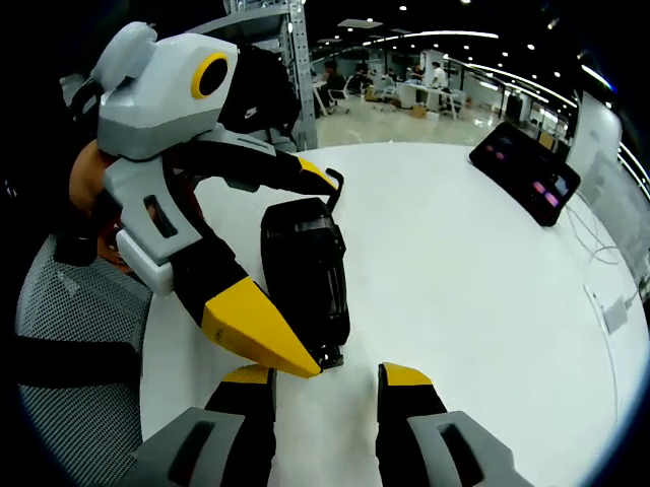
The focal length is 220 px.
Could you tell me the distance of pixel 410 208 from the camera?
239mm

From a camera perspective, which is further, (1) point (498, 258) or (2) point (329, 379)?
(1) point (498, 258)

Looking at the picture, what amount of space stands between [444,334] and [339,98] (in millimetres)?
4598

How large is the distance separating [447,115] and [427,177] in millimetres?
4618

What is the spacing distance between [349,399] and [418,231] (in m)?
0.174

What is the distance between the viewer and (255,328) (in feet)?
0.237

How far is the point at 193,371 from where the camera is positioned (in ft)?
0.467

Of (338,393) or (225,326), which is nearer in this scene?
(225,326)

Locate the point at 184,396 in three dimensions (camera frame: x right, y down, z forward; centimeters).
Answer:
(-12.2, 11.8, 12.6)

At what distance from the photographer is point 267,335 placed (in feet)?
0.244

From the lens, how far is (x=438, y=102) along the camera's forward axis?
2.945 m

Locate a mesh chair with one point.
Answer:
[61,335]

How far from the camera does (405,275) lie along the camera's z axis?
183 millimetres

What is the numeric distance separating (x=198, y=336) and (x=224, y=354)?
1.43 inches

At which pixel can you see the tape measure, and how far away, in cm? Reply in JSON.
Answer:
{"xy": [305, 269], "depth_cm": 10.8}

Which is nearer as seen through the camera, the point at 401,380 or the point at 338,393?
the point at 401,380

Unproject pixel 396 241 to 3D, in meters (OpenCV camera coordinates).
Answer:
(0.070, -0.017, 0.208)

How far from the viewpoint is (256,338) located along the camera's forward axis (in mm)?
71

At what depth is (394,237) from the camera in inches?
8.31
